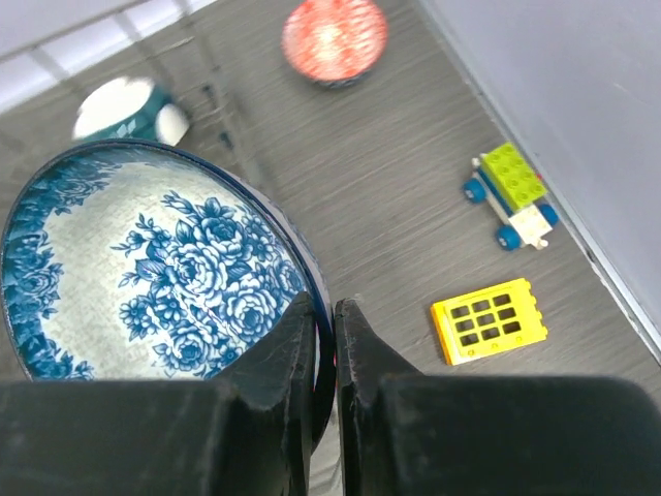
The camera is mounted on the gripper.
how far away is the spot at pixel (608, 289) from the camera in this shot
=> 47 centimetres
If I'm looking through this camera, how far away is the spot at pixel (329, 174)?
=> 54 centimetres
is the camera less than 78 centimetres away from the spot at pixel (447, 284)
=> yep
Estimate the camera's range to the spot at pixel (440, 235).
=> 50 centimetres
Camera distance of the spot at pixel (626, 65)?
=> 36 centimetres
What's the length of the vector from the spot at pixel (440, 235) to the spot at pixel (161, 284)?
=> 38 centimetres
